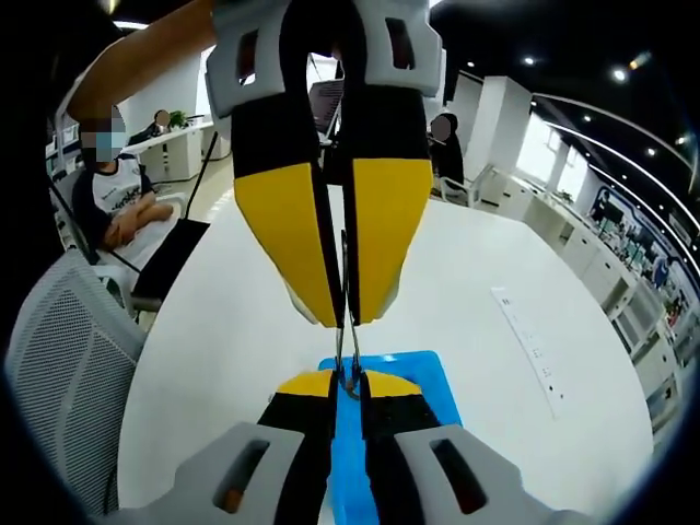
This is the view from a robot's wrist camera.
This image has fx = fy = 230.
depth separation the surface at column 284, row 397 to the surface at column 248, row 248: 31.1 cm
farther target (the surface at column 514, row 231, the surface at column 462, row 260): the surface at column 514, row 231
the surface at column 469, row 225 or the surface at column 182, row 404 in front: the surface at column 182, row 404
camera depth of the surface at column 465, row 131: 361.2 cm
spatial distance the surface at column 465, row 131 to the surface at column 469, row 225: 433.3 cm
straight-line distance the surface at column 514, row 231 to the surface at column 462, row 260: 46.9 cm
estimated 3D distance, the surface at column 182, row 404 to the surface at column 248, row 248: 28.7 cm
